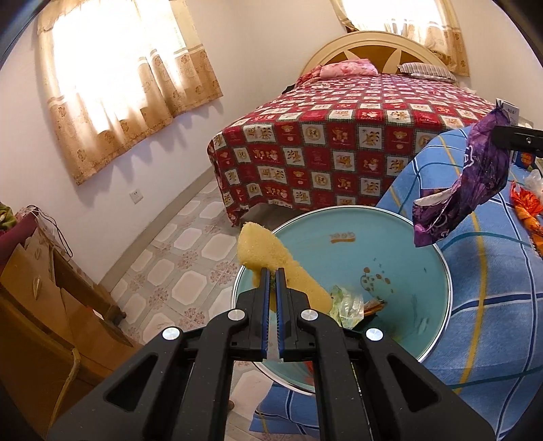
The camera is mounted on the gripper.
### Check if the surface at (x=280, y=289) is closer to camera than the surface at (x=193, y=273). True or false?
True

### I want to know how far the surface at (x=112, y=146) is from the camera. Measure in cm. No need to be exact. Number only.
101

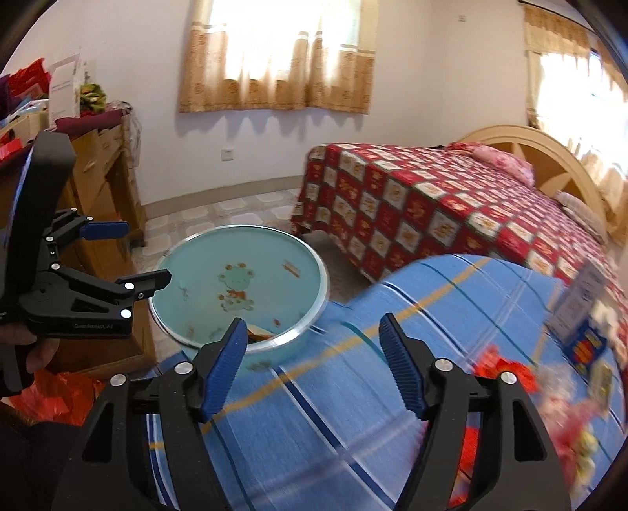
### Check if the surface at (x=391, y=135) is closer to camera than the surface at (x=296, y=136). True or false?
False

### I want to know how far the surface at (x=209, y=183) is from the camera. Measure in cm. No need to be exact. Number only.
161

